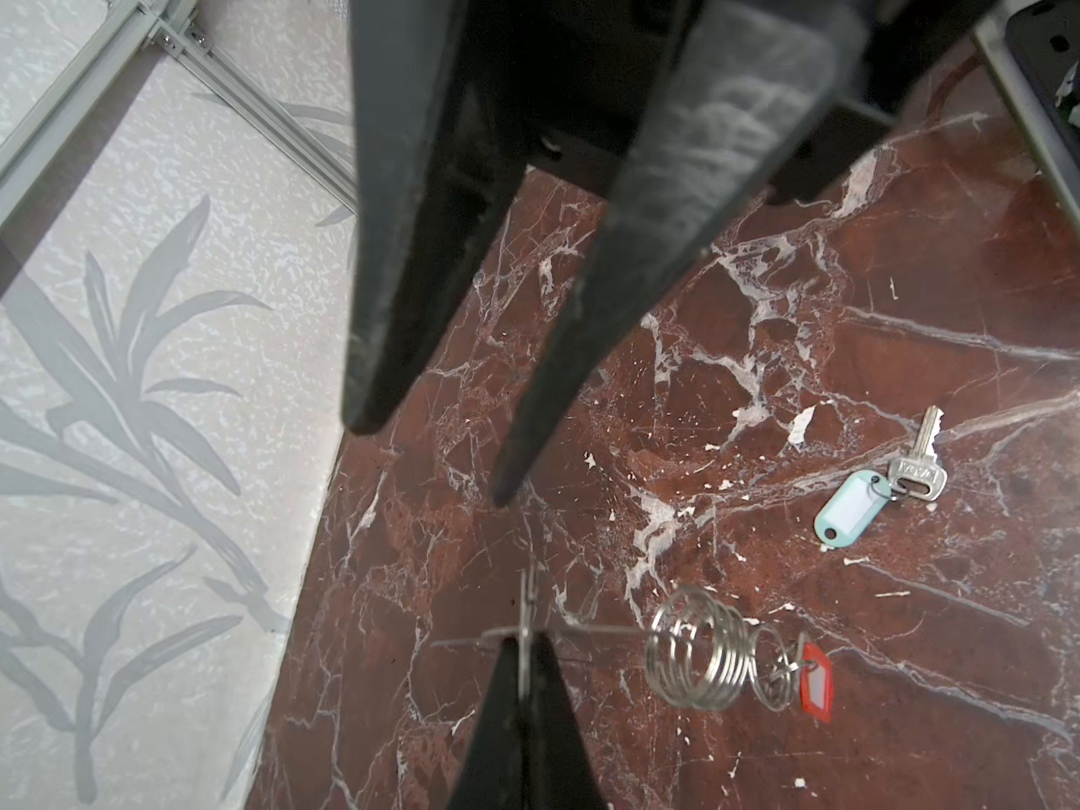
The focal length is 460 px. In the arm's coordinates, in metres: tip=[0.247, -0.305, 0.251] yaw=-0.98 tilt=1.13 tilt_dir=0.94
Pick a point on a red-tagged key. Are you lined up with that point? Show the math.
Red-tagged key: at (816, 667)
Going straight down, the gripper lands at: (773, 687)
Gap right in the image ≈ 0.024 m
Gap up in the image ≈ 0.008 m
Image right, in the arm's axes = (cos(yaw), sin(yaw)) = (cos(-0.98), sin(-0.98)) = (0.557, -0.830)
Image up, in the arm's axes = (-sin(yaw), cos(yaw)) = (0.830, 0.557)
Move = gap right * image right + gap up * image up = 0.024 * (0.557, -0.830) + 0.008 * (0.830, 0.557) = (0.020, -0.015) m
New position = tip + move = (0.247, -0.305) + (0.020, -0.015) = (0.267, -0.320) m
Distance to move = sqrt(0.020^2 + (-0.015)^2) = 0.025 m
Lined up (within 0.02 m)? 0.025 >= 0.02, so no
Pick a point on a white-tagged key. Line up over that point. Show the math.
White-tagged key: at (915, 470)
Going straight down, the gripper lands at: (773, 687)
Gap right in the image ≈ 0.103 m
Gap up in the image ≈ 0.097 m
Image right, in the arm's axes = (cos(yaw), sin(yaw)) = (cos(-0.98), sin(-0.98)) = (0.557, -0.830)
Image up, in the arm's axes = (-sin(yaw), cos(yaw)) = (0.830, 0.557)
Move = gap right * image right + gap up * image up = 0.103 * (0.557, -0.830) + 0.097 * (0.830, 0.557) = (0.138, -0.031) m
New position = tip + move = (0.247, -0.305) + (0.138, -0.031) = (0.385, -0.336) m
Distance to move = sqrt(0.138^2 + (-0.031)^2) = 0.141 m
Lined up before the move (within 0.02 m)? 0.141 >= 0.02, so no
